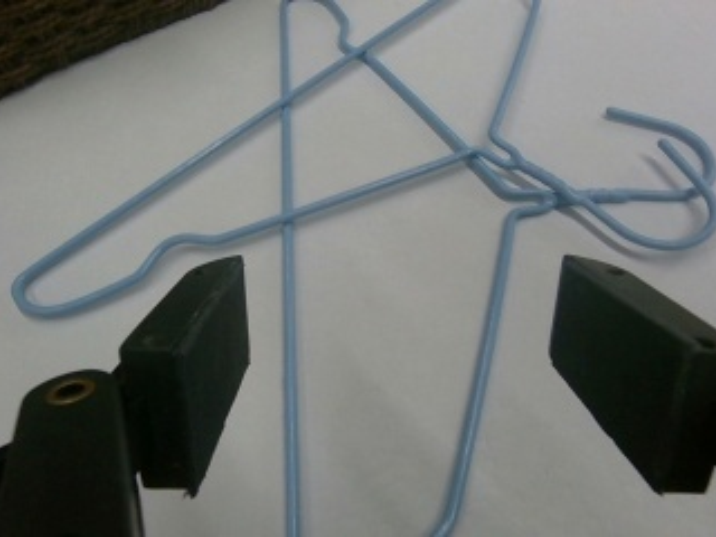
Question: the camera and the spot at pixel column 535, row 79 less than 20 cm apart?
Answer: No

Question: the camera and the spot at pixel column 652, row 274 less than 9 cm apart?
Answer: No

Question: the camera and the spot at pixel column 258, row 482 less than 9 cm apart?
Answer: No

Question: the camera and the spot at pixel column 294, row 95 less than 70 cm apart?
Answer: Yes

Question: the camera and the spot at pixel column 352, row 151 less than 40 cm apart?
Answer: Yes

